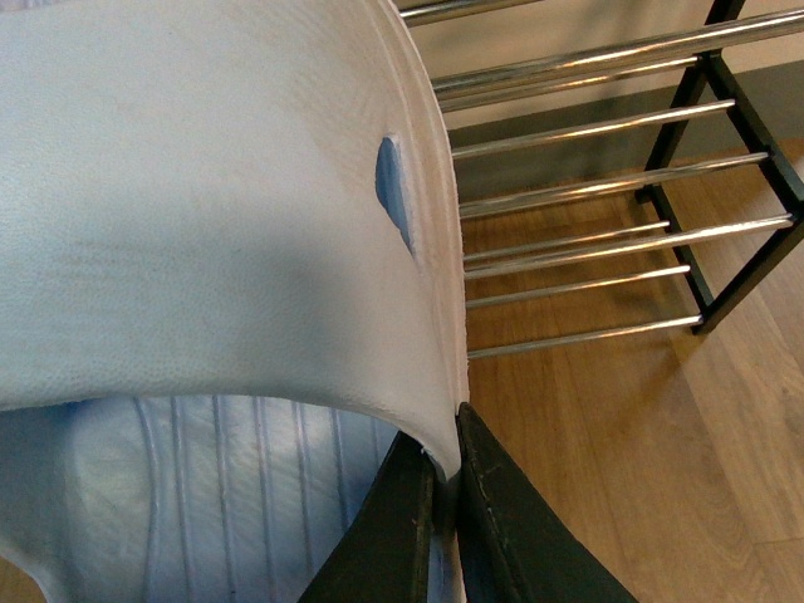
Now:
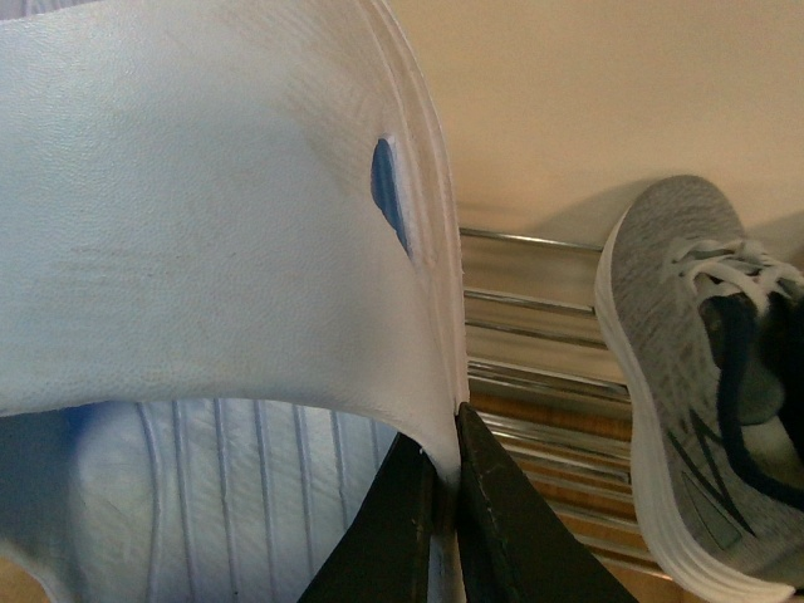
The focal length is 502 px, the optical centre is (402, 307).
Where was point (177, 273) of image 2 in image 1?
moved
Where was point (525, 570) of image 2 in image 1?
on the gripper
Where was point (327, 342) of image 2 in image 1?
moved
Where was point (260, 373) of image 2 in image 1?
moved
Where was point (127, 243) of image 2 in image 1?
moved
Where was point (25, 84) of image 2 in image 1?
out of view
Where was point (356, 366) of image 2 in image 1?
moved
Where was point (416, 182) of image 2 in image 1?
moved
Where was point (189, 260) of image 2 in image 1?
moved
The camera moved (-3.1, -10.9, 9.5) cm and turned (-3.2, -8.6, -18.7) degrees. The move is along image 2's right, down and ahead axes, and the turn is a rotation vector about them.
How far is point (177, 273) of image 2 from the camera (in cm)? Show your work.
Match in image 1: it moved, so can't triangulate
Depth by eye ≈ 6.4 cm
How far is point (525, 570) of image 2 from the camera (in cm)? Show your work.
Match in image 1: it moves with the camera, so can't triangulate
Depth by eye ≈ 6.0 cm
